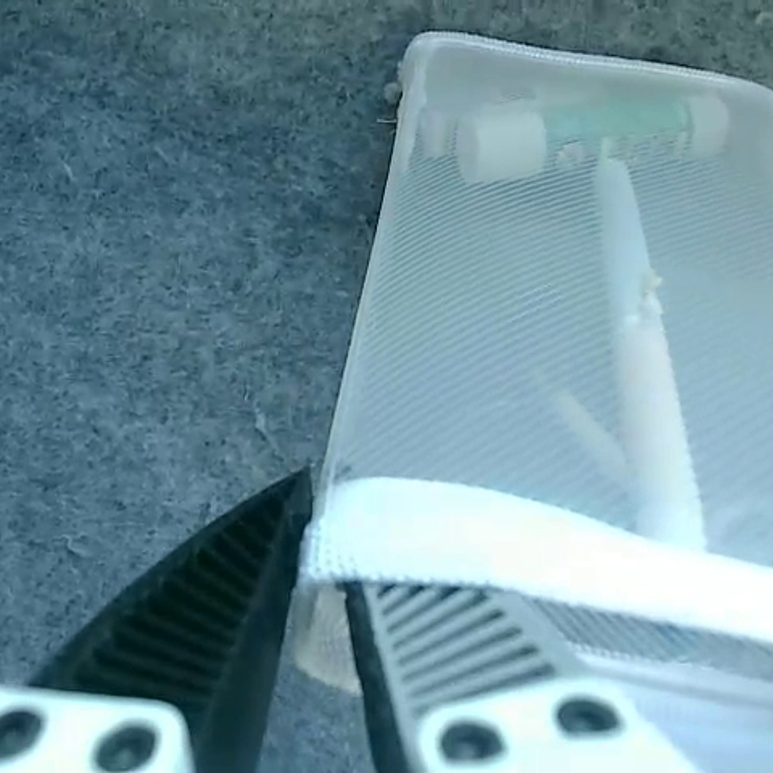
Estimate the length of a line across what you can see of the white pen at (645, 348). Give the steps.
Physical span: about 1.8 cm
Opposite edges: (613, 353), (667, 345)
Span in the image = sqrt((667 - 613)^2 + (353 - 345)^2) = 55 px
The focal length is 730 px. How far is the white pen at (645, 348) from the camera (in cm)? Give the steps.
Distance from the camera = focal length * physical span / span in the image = 730 * 1.8 / 55 = 23.9 cm
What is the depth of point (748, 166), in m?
0.243
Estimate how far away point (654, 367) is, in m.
0.240
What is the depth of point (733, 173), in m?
0.243
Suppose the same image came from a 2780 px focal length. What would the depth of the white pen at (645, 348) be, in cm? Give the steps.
Distance from the camera = focal length * physical span / span in the image = 2780 * 1.8 / 55 = 91.0 cm
